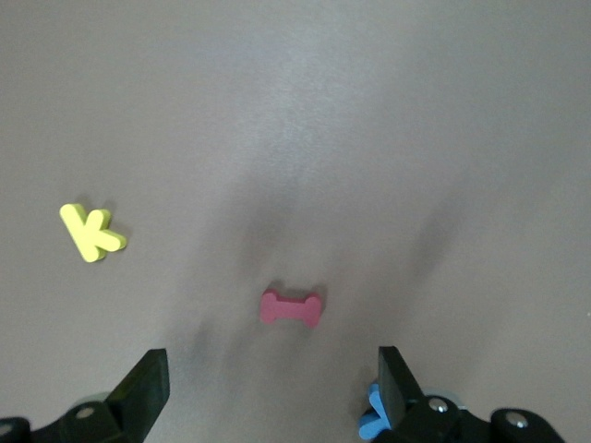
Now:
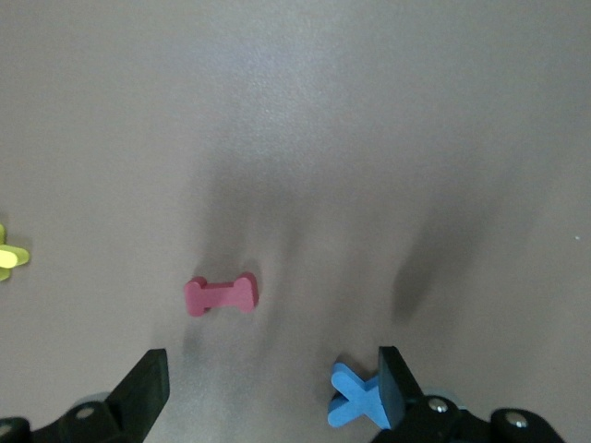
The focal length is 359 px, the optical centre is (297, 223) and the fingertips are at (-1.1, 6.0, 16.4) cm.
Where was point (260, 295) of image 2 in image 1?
[323, 313]
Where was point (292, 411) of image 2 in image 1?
[326, 419]
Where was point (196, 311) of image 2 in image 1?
[267, 318]
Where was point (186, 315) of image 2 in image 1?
[258, 320]
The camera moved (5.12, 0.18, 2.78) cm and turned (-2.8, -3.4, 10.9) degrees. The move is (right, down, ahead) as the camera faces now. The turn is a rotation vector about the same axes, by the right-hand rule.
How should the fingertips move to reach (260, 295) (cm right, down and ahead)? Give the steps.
In image 1: (323, 313)
Lens distortion: small
With the camera's turn undone = (323, 313) rotated by (2.8, 3.4, -10.9) degrees = (359, 287)
Shift in x = 359 − 260 = 99 px
Pixels from centre = 359 − 297 = 62 px
Depth = (focal length × move right − pixels from centre × move ahead) ÷ shift = (359 × 5.12 − 62 × 2.78) ÷ 99 = (1838.08 − 172.36) ÷ 99 = 1665.72 ÷ 99 = 16.8 cm
Right of the camera = (x − centre x) × depth ÷ focal length = (260 − 297) × 16.8 ÷ 359 = -1.7 cm
Down from the camera = (y − centre y) × depth ÷ focal length = (295 − 223) × 16.8 ÷ 359 = 3.4 cm
Offset = (right, down, depth) − fingertips = (-1.7, 3.4, 16.8) − (-1.1, 6.0, 16.4) = (-0.6, -2.6, 0.4) cm
Between the fingers? no
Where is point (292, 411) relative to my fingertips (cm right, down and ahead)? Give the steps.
In image 1: (326, 419)
Lens distortion: small
With the camera's turn undone = (326, 419) rotated by (2.8, 3.4, -10.9) degrees = (381, 388)
Shift in x = 381 − 292 = 89 px
Pixels from centre = 381 − 297 = 84 px
Depth = (focal length × move right − pixels from centre × move ahead) ÷ shift = (359 × 5.12 − 84 × 2.78) ÷ 89 = (1838.08 − 233.52) ÷ 89 = 1604.56 ÷ 89 = 18.0 cm
Right of the camera = (x − centre x) × depth ÷ focal length = (292 − 297) × 18.0 ÷ 359 = -0.3 cm
Down from the camera = (y − centre y) × depth ÷ focal length = (411 − 223) × 18.0 ÷ 359 = 9.4 cm
Offset = (right, down, depth) − fingertips = (-0.3, 9.4, 18.0) − (-1.1, 6.0, 16.4) = (0.8, 3.4, 1.6) cm
Between the fingers? no
